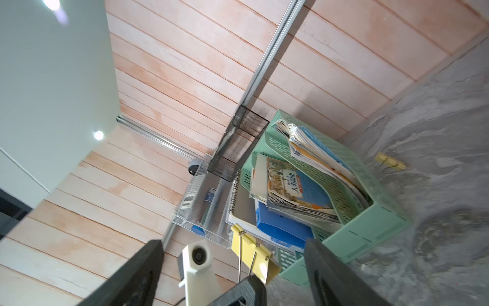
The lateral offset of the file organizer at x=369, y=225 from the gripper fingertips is 27.1 cm to the right.
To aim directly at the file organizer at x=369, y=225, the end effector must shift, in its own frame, down.
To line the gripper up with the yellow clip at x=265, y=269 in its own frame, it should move 2.6 cm to the right and 6.2 cm down.
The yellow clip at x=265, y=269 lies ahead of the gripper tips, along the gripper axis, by 2.6 cm.
